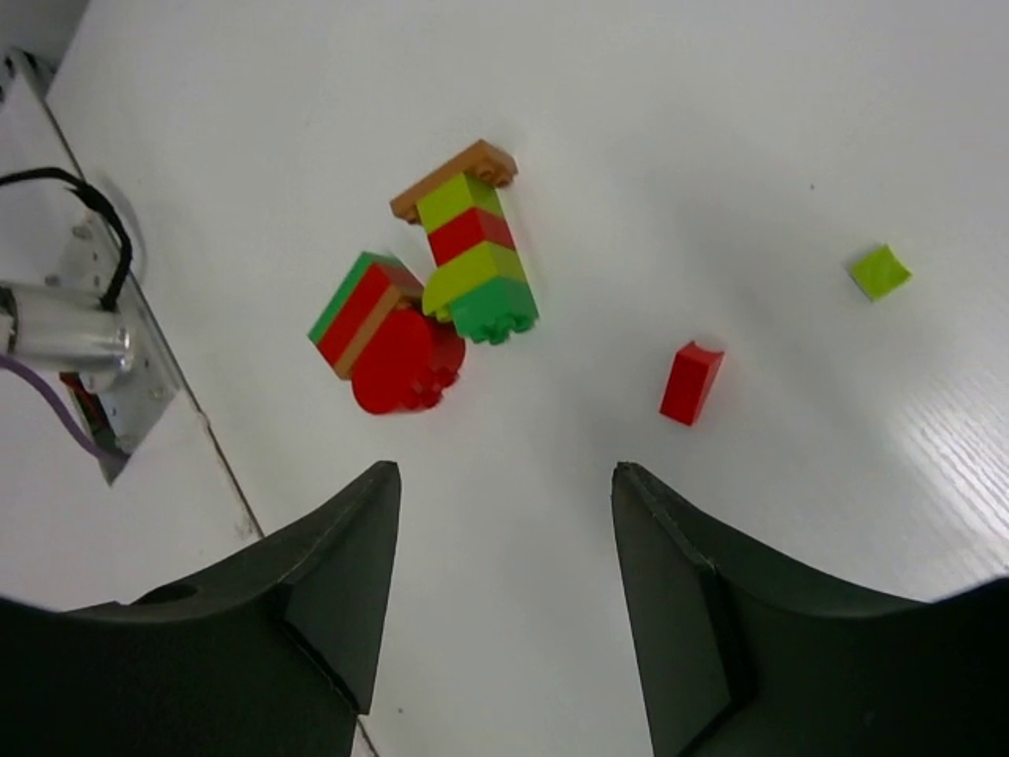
Question: Keeping the red lego located at (696, 366) where it is, which way must the green brick located at (464, 193) be moved to reach it, right or left?
Answer: right

Question: Can you tell me if the red lego located at (696, 366) is right or left of the green lego located at (877, 275) in this shot?
Answer: left

Question: With respect to the picture, does the red lego located at (696, 366) head down or up to reach the green brick located at (464, 193)?
Answer: up

